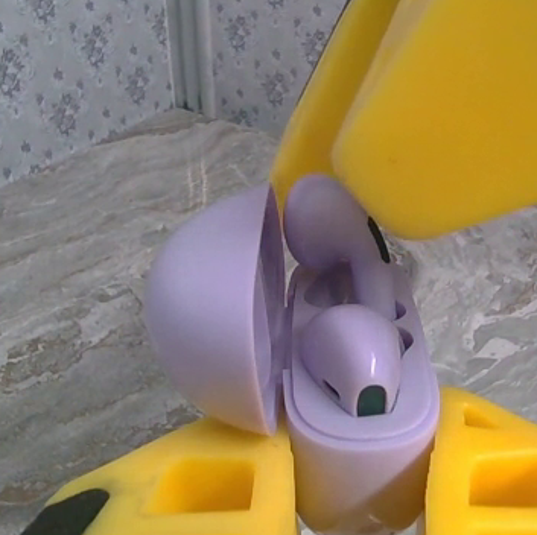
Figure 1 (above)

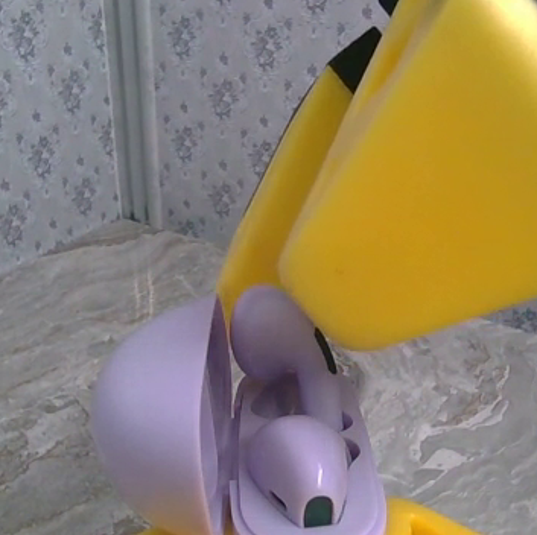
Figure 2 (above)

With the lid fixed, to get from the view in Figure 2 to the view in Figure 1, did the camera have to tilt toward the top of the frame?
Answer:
No.
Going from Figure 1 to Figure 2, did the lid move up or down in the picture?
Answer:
Down.
